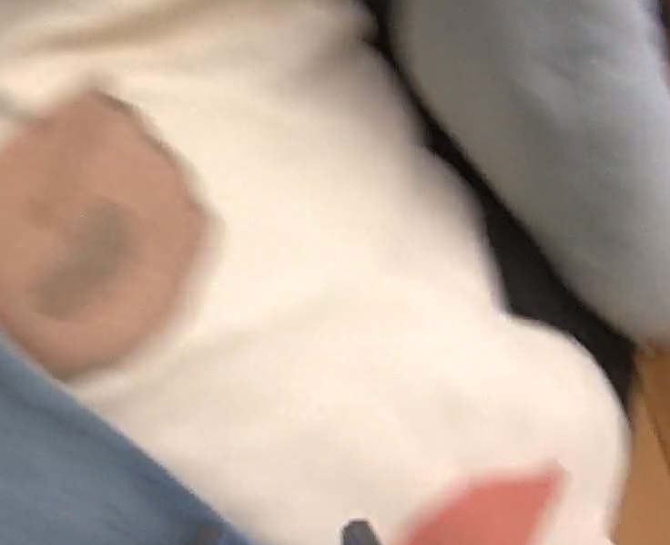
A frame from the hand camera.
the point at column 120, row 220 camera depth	18 cm.
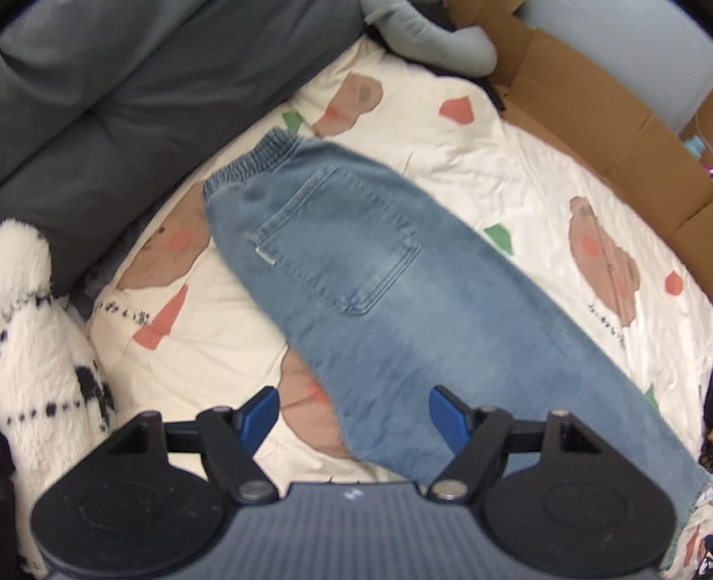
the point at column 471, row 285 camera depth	39 cm.
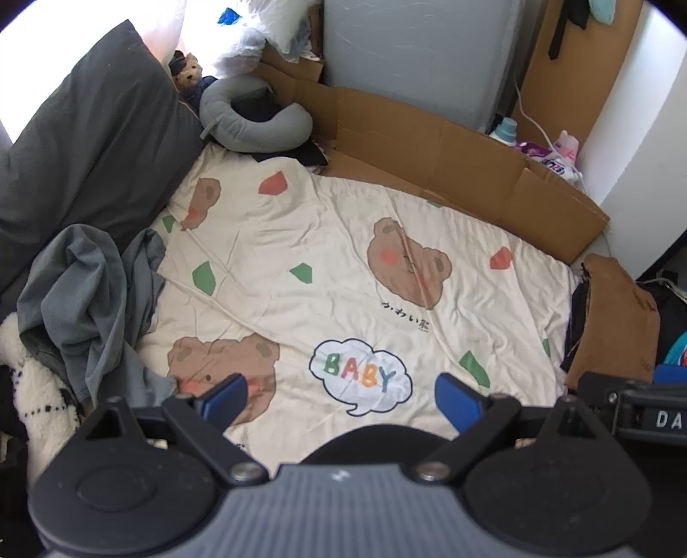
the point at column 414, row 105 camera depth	66 cm.
